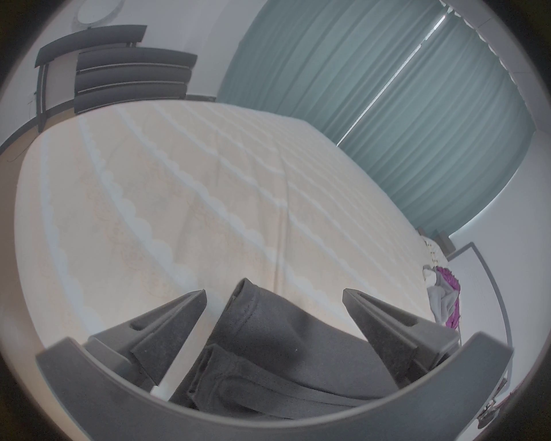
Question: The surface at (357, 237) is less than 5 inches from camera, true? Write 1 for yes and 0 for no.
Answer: 0

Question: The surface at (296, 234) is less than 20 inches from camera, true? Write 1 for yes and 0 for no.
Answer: 1

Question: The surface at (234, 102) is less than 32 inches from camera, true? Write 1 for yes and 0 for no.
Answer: 0

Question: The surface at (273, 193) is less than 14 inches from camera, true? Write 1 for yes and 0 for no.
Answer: 1

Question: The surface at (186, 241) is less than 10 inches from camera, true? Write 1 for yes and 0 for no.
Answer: 1

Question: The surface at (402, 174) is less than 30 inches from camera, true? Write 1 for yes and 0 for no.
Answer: 0

